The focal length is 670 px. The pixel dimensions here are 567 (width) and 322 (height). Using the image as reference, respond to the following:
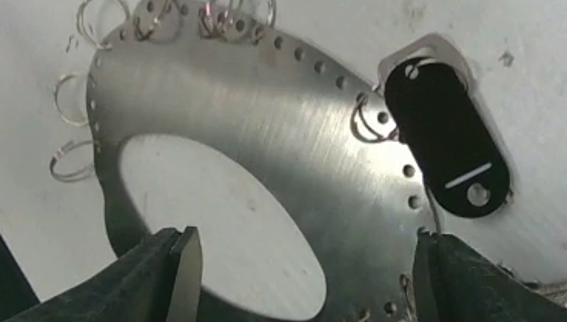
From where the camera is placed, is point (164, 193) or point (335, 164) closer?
point (335, 164)

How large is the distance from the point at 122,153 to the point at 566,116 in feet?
0.593

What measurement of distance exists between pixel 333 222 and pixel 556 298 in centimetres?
7.4

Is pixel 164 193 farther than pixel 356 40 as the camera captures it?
Yes

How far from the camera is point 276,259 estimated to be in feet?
0.773

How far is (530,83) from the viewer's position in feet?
0.590

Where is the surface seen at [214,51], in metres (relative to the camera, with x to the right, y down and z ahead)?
(-0.025, -0.041, 0.251)

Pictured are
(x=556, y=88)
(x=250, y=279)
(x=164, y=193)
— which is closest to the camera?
(x=556, y=88)

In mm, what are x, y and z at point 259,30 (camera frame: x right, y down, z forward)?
(-8, -46, 238)

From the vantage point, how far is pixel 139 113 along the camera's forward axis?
0.278m

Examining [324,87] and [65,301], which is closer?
[65,301]

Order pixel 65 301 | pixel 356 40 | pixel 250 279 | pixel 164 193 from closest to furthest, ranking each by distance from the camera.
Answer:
pixel 65 301 < pixel 356 40 < pixel 250 279 < pixel 164 193

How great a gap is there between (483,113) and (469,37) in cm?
2.2

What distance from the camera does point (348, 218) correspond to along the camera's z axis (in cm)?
21.7

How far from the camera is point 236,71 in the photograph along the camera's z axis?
24.5cm

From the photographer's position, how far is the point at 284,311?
23.4 centimetres

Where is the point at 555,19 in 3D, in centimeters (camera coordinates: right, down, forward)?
(7.3, -3.8, 17.6)

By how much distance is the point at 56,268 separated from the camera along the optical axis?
0.316 meters

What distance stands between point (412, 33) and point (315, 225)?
71mm

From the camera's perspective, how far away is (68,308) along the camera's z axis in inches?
3.91

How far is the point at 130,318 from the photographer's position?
4.02 inches

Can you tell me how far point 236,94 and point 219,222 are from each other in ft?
0.158

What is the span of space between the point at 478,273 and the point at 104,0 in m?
0.227
